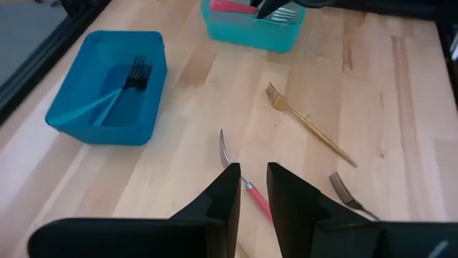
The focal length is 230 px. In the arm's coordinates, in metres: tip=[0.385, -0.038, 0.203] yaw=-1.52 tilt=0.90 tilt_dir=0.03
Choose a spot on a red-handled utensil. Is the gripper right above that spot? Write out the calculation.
Red-handled utensil: pixel (250, 186)
Going straight down, the gripper lands at: (236, 235)
Gap right in the image: about 0.017 m
Gap up in the image: about 0.058 m
Image right, in the arm's axes = (cos(yaw), sin(yaw)) = (cos(-1.52), sin(-1.52)) = (0.051, -0.999)
Image up, in the arm's axes = (-sin(yaw), cos(yaw)) = (0.999, 0.051)
Move = gap right * image right + gap up * image up = 0.017 * (0.051, -0.999) + 0.058 * (0.999, 0.051) = (0.059, -0.014) m
Goal = tip + move = (0.385, -0.038) + (0.059, -0.014) = (0.444, -0.052) m
Length of the move = sqrt(0.059^2 + (-0.014)^2) = 0.061 m
Lined up (within 0.02 m)? 0.061 >= 0.02, so no
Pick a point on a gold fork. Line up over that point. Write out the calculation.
Gold fork: pixel (308, 123)
Going straight down, the gripper lands at: (236, 235)
Gap right in the image: about 0.114 m
Gap up in the image: about 0.162 m
Image right, in the arm's axes = (cos(yaw), sin(yaw)) = (cos(-1.52), sin(-1.52)) = (0.051, -0.999)
Image up, in the arm's axes = (-sin(yaw), cos(yaw)) = (0.999, 0.051)
Move = gap right * image right + gap up * image up = 0.114 * (0.051, -0.999) + 0.162 * (0.999, 0.051) = (0.168, -0.106) m
Goal = tip + move = (0.385, -0.038) + (0.168, -0.106) = (0.553, -0.144) m
Length of the move = sqrt(0.168^2 + (-0.106)^2) = 0.199 m
Lined up already (within 0.02 m)? 0.199 >= 0.02, so no
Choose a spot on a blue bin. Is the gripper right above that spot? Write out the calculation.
Blue bin: pixel (107, 85)
Going straight down, the gripper lands at: (236, 235)
Gap right in the image: about -0.226 m
Gap up in the image: about 0.244 m
Image right, in the arm's axes = (cos(yaw), sin(yaw)) = (cos(-1.52), sin(-1.52)) = (0.051, -0.999)
Image up, in the arm's axes = (-sin(yaw), cos(yaw)) = (0.999, 0.051)
Move = gap right * image right + gap up * image up = -0.226 * (0.051, -0.999) + 0.244 * (0.999, 0.051) = (0.232, 0.238) m
Goal = tip + move = (0.385, -0.038) + (0.232, 0.238) = (0.617, 0.200) m
Length of the move = sqrt(0.232^2 + 0.238^2) = 0.332 m
Lined up (within 0.02 m)? 0.332 >= 0.02, so no
